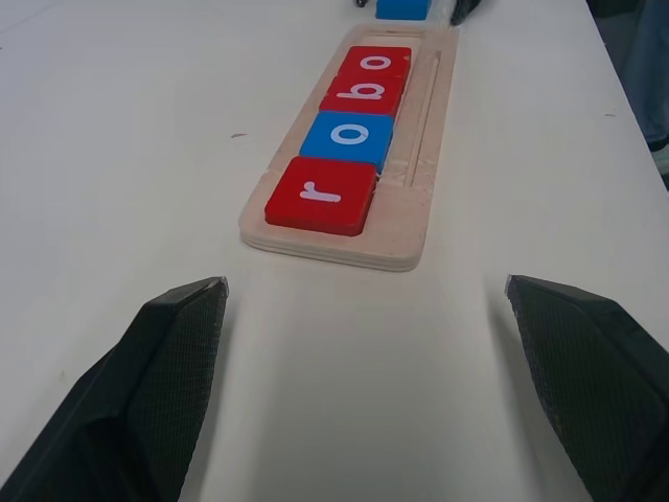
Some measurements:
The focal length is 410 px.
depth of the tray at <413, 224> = 13 centimetres
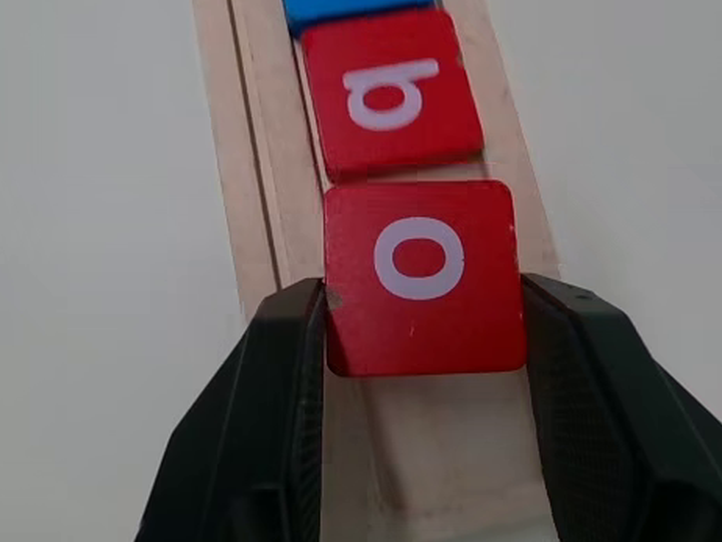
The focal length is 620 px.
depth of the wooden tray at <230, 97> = 12 centimetres
